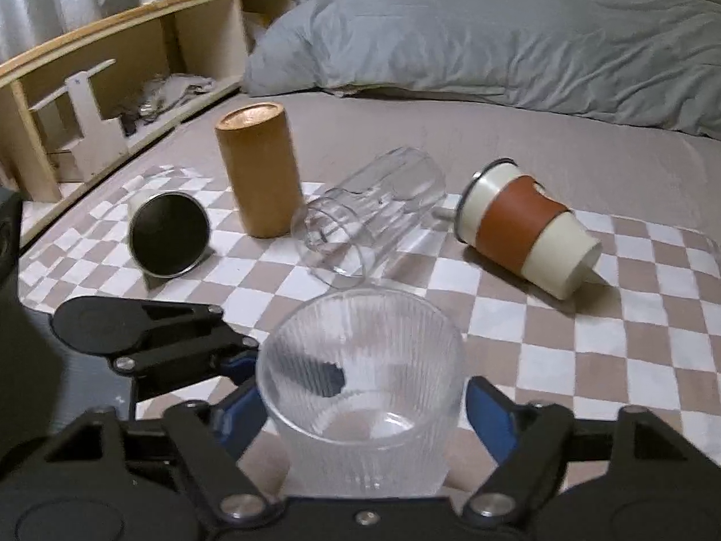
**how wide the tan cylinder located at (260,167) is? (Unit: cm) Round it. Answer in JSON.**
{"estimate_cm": 7}

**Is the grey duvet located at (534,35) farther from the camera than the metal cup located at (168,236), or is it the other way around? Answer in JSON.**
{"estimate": "grey duvet"}

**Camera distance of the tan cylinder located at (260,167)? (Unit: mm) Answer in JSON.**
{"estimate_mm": 364}

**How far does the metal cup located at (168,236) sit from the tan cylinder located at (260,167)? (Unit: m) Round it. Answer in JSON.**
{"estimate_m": 0.11}

